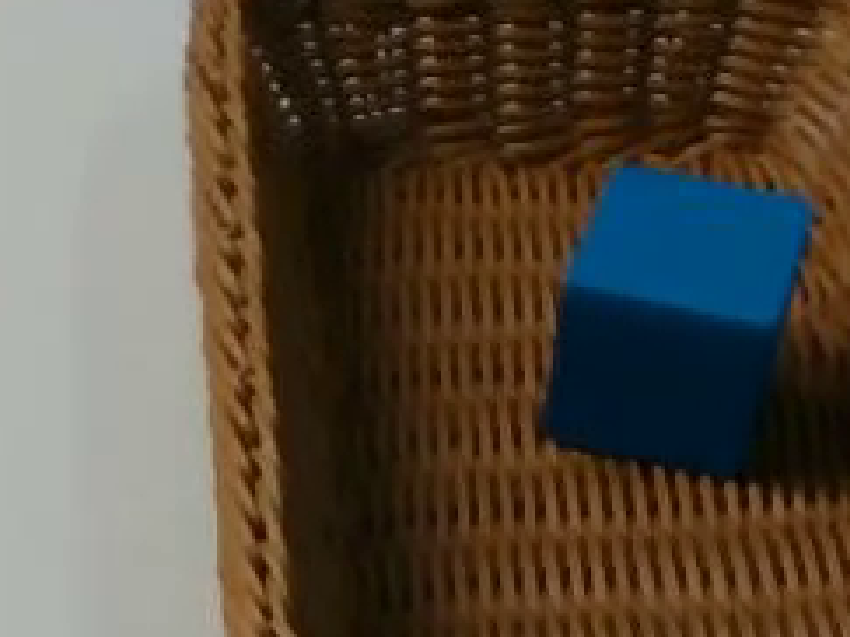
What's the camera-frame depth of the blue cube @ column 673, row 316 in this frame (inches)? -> 19.7 in
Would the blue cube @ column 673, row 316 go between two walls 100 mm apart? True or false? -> True
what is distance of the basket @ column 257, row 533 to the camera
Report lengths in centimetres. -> 45.2 cm
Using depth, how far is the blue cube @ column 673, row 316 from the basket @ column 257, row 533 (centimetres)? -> 12.0 cm
